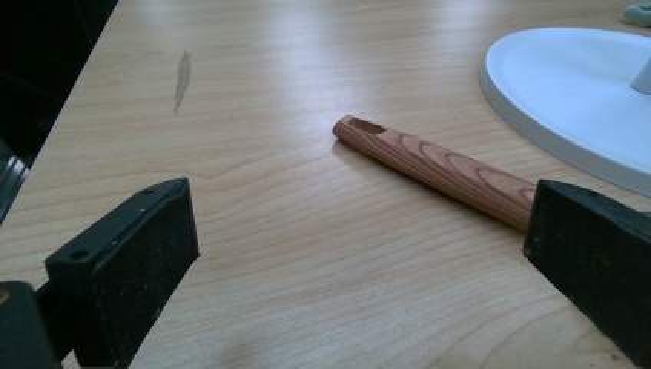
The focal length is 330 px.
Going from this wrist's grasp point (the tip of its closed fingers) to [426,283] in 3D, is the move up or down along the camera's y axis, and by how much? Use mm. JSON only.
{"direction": "down", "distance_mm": 37}

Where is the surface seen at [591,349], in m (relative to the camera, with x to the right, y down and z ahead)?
(0.092, 0.057, 0.114)

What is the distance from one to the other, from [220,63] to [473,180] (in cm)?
20.5

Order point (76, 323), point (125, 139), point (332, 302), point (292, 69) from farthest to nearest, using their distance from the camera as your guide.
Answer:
1. point (292, 69)
2. point (125, 139)
3. point (332, 302)
4. point (76, 323)

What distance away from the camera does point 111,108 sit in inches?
8.34

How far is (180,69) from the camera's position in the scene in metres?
0.25

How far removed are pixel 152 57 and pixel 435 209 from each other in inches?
9.64

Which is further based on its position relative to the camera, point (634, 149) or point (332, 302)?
point (634, 149)

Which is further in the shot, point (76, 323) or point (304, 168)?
point (304, 168)

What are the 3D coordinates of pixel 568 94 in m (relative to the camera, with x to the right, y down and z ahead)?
(0.159, -0.059, 0.217)

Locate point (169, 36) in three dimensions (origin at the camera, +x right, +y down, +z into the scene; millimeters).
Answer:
(-138, -131, 293)

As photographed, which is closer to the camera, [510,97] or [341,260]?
[341,260]

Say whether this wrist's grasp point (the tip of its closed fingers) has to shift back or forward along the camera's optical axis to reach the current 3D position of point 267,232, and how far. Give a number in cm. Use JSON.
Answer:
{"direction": "forward", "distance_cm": 3.4}

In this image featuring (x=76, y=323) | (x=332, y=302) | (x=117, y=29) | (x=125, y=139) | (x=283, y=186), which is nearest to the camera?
(x=76, y=323)

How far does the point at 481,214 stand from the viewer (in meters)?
0.15

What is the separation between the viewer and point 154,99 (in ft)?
0.72

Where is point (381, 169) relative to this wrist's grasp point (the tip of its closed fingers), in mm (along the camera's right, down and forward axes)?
(20, -10, 64)

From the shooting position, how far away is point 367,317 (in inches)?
4.74

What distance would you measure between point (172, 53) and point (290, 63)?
3.90 inches

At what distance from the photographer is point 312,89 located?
0.23 meters

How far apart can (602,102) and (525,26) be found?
0.524 feet

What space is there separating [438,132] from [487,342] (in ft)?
0.40

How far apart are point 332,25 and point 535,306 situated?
0.29 meters

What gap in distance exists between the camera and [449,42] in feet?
0.97

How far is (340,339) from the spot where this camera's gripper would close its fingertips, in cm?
5.2

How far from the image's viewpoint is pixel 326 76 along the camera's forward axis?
0.25m

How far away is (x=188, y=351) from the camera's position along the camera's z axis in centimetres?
11.1
